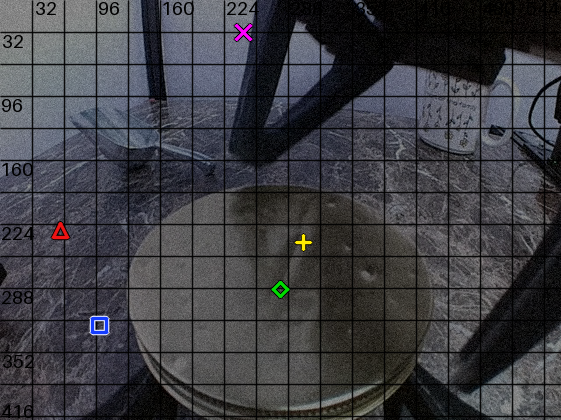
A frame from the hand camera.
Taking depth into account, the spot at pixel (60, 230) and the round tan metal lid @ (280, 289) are 21cm apart.
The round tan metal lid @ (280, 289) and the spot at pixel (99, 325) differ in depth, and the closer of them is the round tan metal lid @ (280, 289).
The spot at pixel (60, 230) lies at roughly 20cm from the camera.
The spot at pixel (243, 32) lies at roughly 53cm from the camera.
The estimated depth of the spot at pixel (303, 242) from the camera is 8cm.
